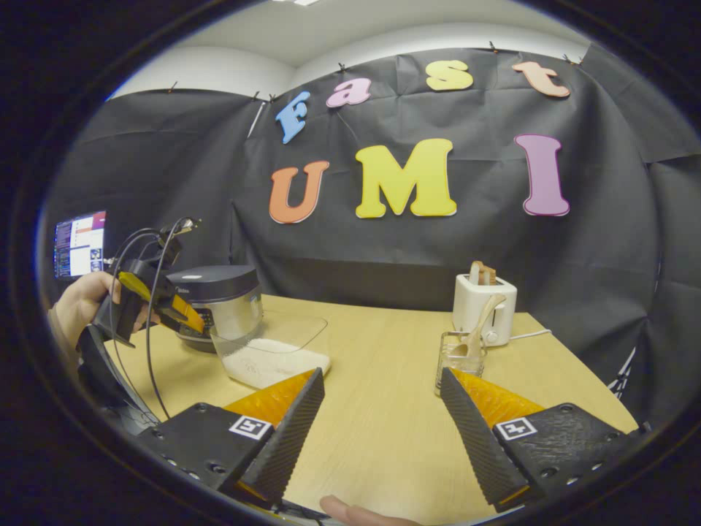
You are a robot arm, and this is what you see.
### The surface at column 296, row 271 or the surface at column 220, row 396, which one's closer? Return JSON.
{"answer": "surface at column 220, row 396"}

### The surface at column 381, row 452 — depth? Answer in mm. Return JSON.
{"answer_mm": 207}

### How much distance lies between the surface at column 307, row 128 and the surface at column 199, row 345, point to point? Answer in mm. Return JSON.
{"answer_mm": 1054}

### How far back is the surface at column 307, row 128 relative to the surface at column 394, row 374, as seen by the camera? Answer in mm. Return JSON.
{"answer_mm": 543}

### How long would a straight line from the surface at column 381, row 452 to the surface at column 296, row 271 be? Answer in mm. Return JSON.
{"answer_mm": 868}

### Can you tell how far the surface at column 199, row 345 is from the camera? Answer in mm. Return JSON.
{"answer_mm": 468}

### what is distance of the surface at column 351, row 193 to the camera
Answer in mm. Return JSON.
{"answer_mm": 866}

